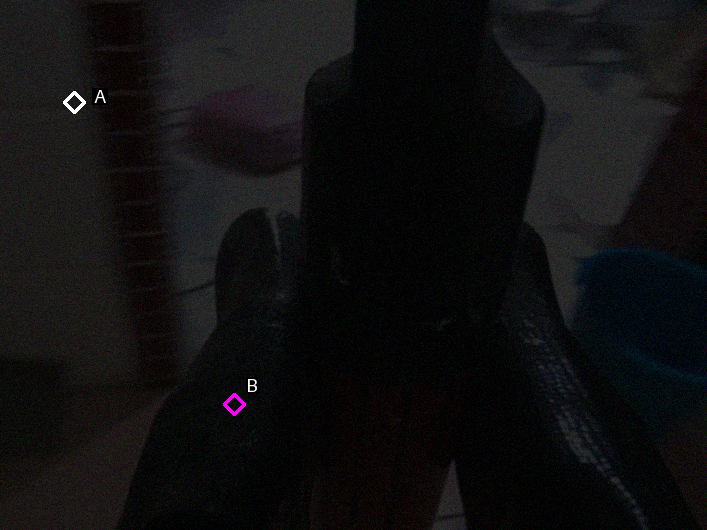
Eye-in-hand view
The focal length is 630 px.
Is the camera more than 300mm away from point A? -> yes
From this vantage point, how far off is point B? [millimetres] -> 60mm
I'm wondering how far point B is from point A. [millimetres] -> 696mm
